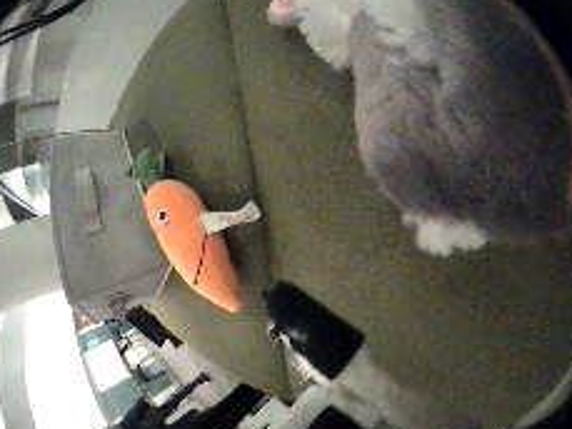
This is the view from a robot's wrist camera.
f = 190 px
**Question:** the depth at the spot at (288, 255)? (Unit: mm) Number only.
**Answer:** 162

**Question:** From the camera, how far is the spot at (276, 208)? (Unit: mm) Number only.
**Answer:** 161

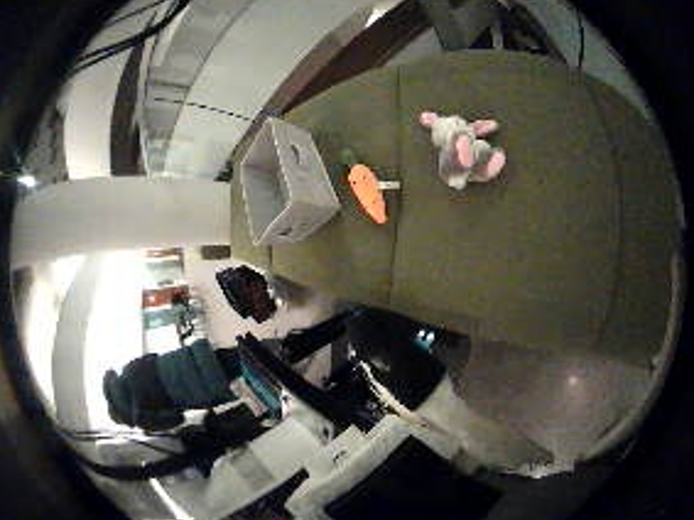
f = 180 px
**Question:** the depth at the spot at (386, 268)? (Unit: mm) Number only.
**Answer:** 463

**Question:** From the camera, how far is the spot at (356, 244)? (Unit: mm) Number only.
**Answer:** 509

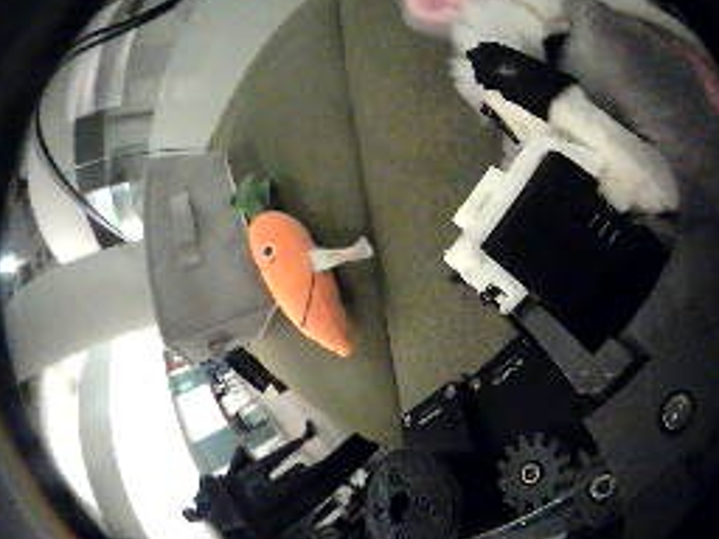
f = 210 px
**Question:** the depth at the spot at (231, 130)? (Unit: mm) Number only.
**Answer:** 361

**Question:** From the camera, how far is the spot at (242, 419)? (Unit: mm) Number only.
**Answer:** 3890

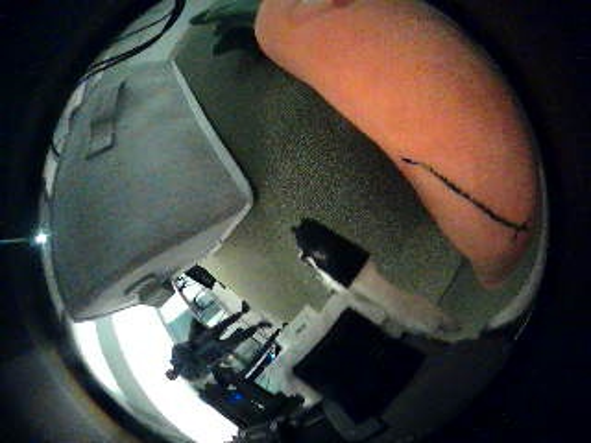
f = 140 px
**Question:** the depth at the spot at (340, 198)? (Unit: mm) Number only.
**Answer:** 83

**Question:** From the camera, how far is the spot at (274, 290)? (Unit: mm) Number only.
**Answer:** 182

